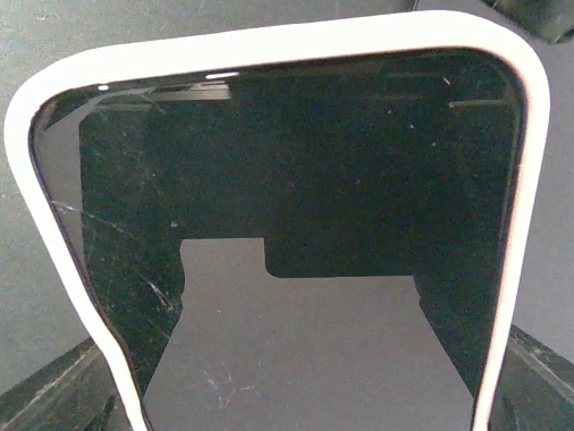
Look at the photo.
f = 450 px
> Depth estimate for the black screen at pixel (277, 183), please. I need it in cm.
7.7
> what depth is point (473, 352) at
I need it in cm.
8.9
> How far do you reckon point (456, 356) is from the black screen at pixel (277, 183), in cm?
5.4
